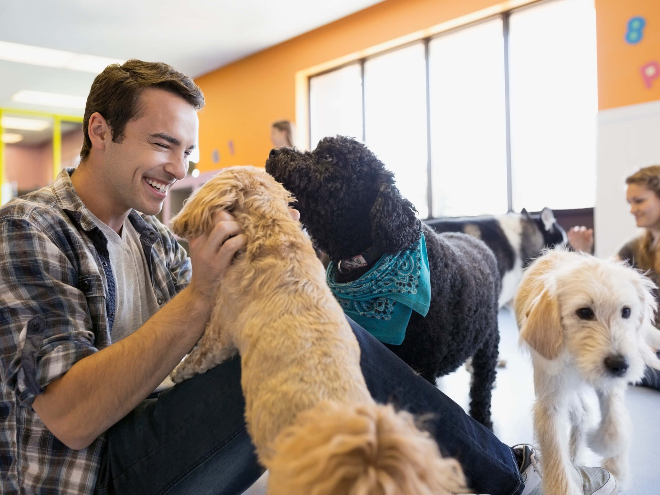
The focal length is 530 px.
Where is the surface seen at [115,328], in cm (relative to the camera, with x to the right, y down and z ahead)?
(-52, 20, 128)

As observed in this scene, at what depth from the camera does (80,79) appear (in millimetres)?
8587

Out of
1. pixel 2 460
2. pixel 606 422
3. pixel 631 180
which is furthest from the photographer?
pixel 631 180

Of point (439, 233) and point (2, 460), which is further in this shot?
point (439, 233)

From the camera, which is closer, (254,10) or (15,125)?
(254,10)

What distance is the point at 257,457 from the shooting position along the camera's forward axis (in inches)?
44.1

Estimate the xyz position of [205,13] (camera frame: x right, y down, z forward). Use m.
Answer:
(-1.49, -2.79, 6.32)

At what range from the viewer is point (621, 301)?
131cm

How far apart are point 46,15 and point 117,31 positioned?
2.66ft

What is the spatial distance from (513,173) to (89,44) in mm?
5796

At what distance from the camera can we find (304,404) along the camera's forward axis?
30.9 inches

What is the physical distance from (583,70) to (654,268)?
9.09 feet

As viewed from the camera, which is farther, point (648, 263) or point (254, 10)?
point (254, 10)

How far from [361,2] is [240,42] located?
6.65 feet

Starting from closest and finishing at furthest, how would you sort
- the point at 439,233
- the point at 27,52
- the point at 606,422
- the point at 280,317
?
the point at 280,317 → the point at 606,422 → the point at 439,233 → the point at 27,52

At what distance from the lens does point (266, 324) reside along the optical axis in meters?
0.89

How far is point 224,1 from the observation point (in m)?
6.00

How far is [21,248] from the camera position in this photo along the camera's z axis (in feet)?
3.40

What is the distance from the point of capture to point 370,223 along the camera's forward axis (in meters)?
1.62

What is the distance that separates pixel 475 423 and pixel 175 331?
734 mm

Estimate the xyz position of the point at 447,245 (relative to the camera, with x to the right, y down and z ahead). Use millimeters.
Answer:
(405, -6, 1815)

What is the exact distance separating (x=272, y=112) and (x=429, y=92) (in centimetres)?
257

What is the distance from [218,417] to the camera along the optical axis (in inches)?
41.5
